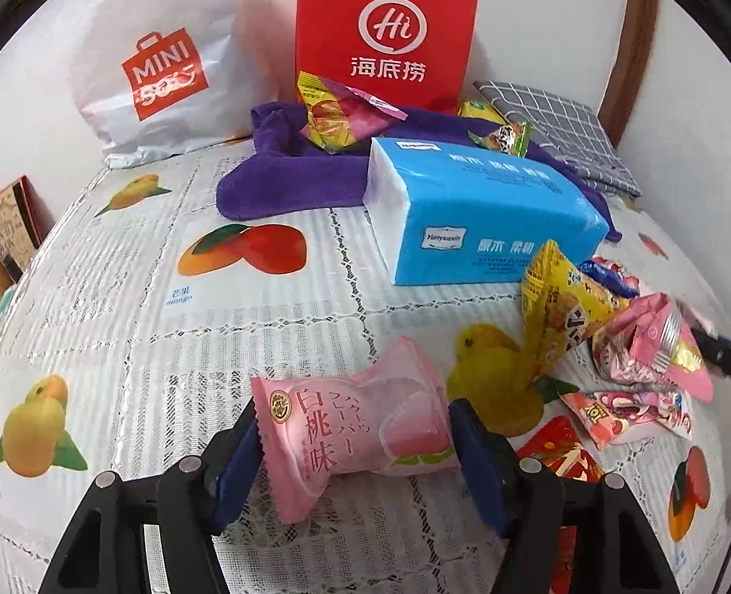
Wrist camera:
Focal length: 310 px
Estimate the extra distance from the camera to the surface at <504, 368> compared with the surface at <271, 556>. Roughly 0.066 meters.
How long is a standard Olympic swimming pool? 50 metres
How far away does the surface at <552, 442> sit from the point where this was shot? Roughly 0.101 meters.
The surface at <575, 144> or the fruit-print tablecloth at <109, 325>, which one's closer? The fruit-print tablecloth at <109, 325>.
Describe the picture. A black gripper is around a pink wrapped snack on a fruit-print tablecloth, with other snacks, a blue tissue pack, a purple cloth, a red box and a white bag nearby.
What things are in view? Wrapped snacks, tissue pack, purple cloth, red box, white bag, checked cloth, tablecloth, gripper
